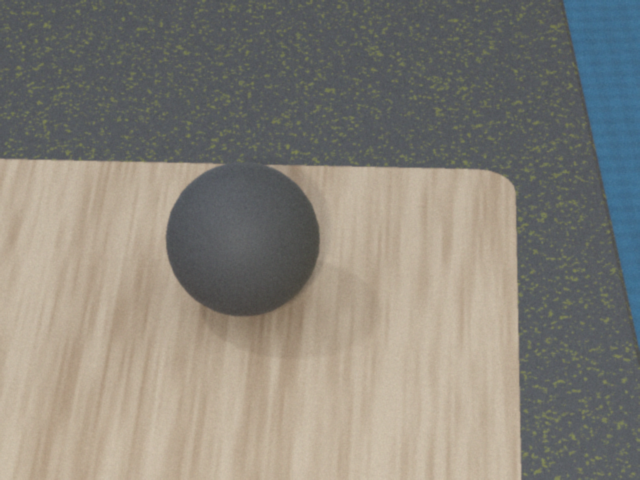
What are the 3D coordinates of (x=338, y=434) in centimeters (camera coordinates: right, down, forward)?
(0.6, 6.8, 87.4)

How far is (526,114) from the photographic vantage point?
1.026 metres

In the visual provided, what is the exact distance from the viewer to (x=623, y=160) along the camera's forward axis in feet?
7.890

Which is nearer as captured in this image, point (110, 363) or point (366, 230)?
point (110, 363)

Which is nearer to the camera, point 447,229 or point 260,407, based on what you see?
point 260,407

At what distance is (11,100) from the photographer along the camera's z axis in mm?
1038

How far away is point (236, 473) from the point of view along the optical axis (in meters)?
0.859

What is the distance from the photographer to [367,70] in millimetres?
1053

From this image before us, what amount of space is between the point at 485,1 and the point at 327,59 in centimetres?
8.2

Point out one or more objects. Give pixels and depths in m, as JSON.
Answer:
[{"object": "ball", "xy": [242, 239], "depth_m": 0.887}]

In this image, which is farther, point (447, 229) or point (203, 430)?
point (447, 229)

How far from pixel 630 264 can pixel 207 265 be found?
4.673ft

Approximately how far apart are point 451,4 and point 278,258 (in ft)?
0.787

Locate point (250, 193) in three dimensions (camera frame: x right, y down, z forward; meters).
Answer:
(-0.025, -0.017, 0.893)

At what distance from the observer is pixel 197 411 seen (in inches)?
34.81

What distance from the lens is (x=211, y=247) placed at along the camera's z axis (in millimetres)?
889

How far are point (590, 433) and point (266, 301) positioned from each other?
0.413ft

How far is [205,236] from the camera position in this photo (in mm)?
890
